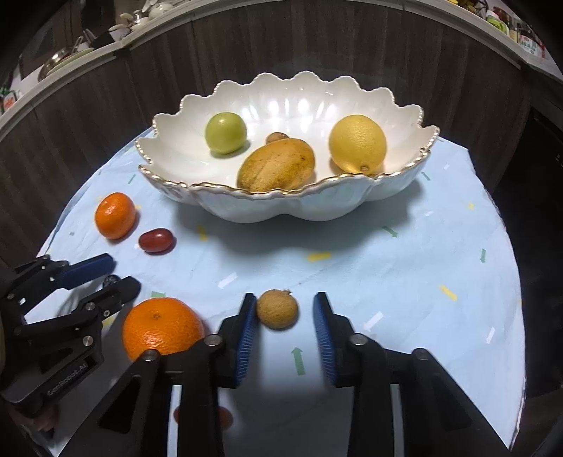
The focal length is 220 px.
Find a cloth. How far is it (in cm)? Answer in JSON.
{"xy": [419, 267], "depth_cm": 13.1}
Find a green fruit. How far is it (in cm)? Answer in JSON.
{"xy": [225, 129], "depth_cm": 19.5}
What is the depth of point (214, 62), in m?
0.466
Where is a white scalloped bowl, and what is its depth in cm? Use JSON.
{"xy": [302, 107], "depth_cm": 26.3}
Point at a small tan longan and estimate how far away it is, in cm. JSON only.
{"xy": [276, 307], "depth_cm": 11.0}
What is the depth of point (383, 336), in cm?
10.8
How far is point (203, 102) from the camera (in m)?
0.230
